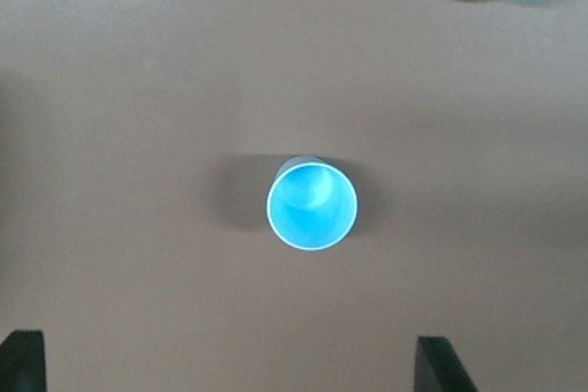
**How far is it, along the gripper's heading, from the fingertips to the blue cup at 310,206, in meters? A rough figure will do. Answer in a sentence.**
Counting only the direction the gripper points, the blue cup at 310,206 is ahead of the jaw tips by 0.44 m.

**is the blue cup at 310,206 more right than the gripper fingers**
yes

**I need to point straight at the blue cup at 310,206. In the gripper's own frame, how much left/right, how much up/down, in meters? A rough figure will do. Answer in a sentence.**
In gripper coordinates, pointing the fingers straight at the blue cup at 310,206 calls for a shift of 0.05 m right and 0.05 m down.

